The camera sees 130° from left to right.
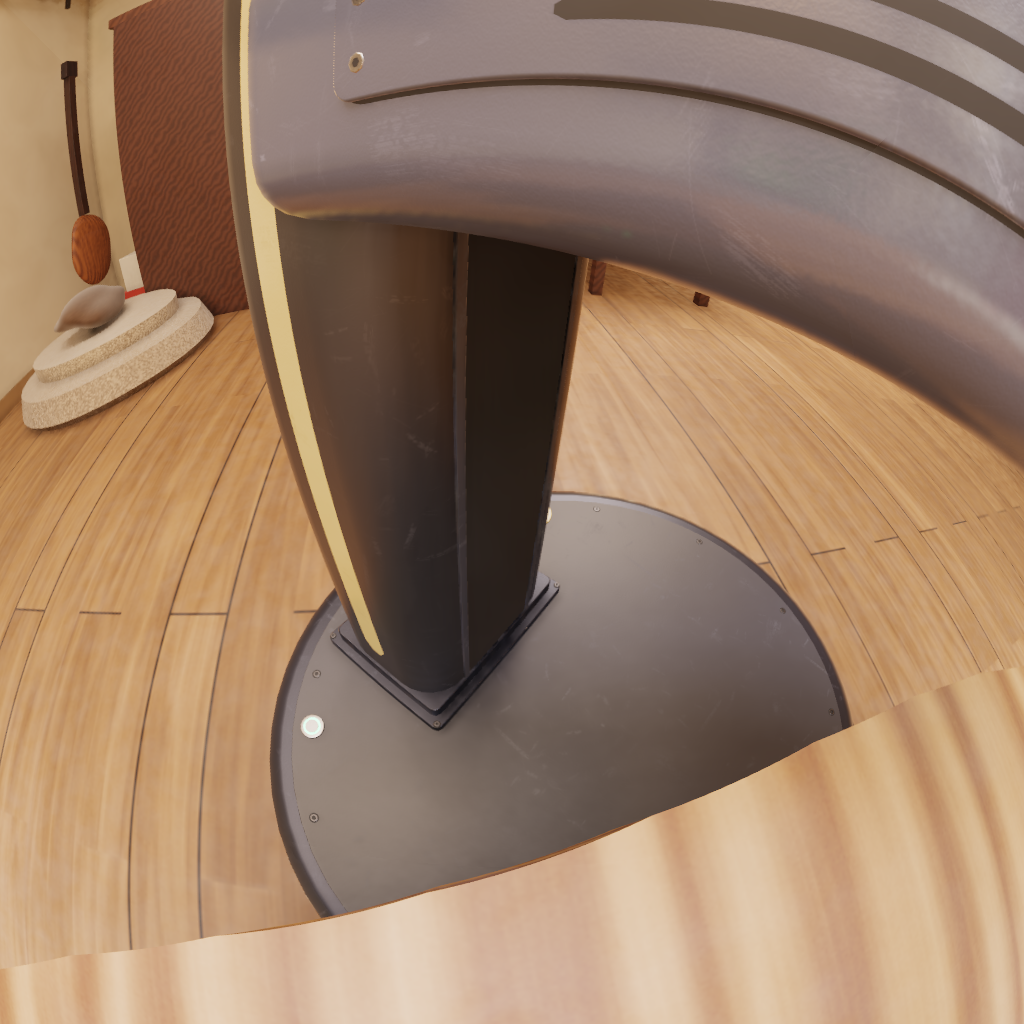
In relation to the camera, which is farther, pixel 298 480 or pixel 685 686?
pixel 685 686

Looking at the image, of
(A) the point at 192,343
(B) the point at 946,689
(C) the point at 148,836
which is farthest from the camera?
(A) the point at 192,343

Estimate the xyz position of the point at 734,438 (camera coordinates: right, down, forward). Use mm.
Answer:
(614, -203, 1134)

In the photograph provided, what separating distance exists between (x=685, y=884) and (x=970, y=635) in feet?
4.131

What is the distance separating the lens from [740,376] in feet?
4.699

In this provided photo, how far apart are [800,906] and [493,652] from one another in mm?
319

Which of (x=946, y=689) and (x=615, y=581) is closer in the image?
(x=946, y=689)

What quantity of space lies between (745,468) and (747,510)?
165 mm

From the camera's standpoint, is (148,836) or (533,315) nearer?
(533,315)

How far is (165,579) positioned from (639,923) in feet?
3.054

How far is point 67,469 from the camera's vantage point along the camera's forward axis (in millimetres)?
885

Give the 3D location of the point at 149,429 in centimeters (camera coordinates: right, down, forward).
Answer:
(-107.4, -24.4, 102.3)

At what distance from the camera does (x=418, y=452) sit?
17.6cm

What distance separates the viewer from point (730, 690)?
1.220ft

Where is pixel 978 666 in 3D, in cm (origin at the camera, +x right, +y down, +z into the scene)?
(111.4, 36.9, 61.7)

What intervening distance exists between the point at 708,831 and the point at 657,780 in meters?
0.253

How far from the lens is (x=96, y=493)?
0.829 meters

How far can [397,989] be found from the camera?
2.62 inches

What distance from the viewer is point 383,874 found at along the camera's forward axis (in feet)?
0.815

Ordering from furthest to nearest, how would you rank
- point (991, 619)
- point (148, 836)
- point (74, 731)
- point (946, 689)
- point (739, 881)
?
point (991, 619), point (74, 731), point (148, 836), point (946, 689), point (739, 881)

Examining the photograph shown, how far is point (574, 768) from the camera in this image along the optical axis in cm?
32.1

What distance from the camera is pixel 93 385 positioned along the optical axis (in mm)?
1031

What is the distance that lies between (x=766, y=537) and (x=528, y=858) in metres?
0.838
